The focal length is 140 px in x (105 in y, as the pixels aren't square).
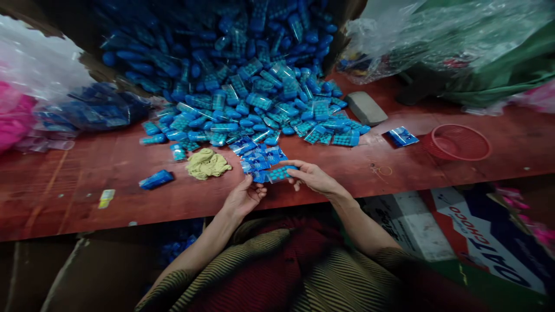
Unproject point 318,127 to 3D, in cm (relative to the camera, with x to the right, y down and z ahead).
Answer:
(13.1, -11.1, 39.4)

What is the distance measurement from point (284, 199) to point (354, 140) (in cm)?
29.2

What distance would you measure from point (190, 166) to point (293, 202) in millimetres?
288

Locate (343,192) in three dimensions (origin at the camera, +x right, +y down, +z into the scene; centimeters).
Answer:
(12.9, 8.9, 25.3)

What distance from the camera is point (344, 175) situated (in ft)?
1.232

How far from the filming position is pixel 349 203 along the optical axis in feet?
0.835

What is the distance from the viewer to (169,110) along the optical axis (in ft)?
1.427

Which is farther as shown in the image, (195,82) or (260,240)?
(195,82)

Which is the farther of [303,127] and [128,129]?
[128,129]

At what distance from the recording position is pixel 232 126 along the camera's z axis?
372 mm

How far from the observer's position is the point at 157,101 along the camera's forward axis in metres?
0.455

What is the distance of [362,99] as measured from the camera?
0.418m

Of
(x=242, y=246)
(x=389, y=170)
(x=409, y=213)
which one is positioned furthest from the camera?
(x=409, y=213)

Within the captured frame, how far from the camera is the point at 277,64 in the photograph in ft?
1.229

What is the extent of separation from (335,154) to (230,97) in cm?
36.8

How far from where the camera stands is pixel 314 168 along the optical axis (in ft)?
0.873

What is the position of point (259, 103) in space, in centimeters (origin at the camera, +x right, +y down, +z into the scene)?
(-4.0, -19.1, 37.3)

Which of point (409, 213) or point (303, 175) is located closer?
point (303, 175)

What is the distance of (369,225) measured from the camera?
254 mm

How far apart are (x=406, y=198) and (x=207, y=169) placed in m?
0.999

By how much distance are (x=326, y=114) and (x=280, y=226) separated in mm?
403

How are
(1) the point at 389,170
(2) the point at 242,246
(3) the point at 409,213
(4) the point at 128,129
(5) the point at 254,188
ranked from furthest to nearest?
(3) the point at 409,213, (4) the point at 128,129, (1) the point at 389,170, (5) the point at 254,188, (2) the point at 242,246

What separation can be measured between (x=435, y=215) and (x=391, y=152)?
70.2cm
